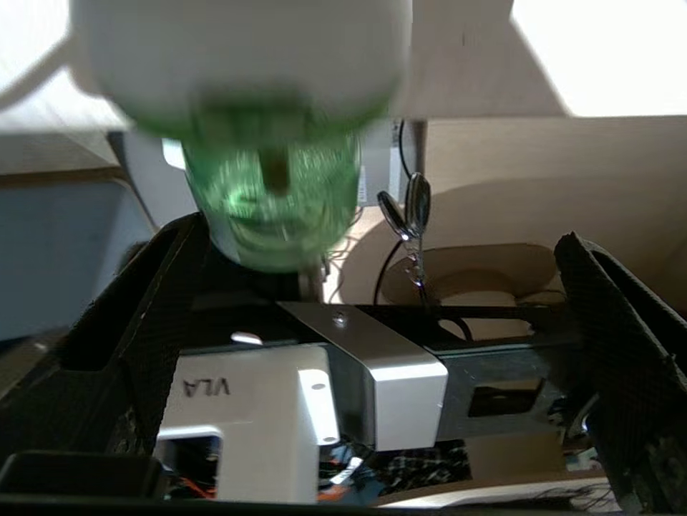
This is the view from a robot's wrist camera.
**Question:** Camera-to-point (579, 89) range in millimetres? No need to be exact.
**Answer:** Roughly 212 millimetres.

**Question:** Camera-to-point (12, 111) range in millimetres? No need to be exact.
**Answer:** Roughly 205 millimetres.

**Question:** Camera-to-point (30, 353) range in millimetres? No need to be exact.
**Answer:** Roughly 340 millimetres.

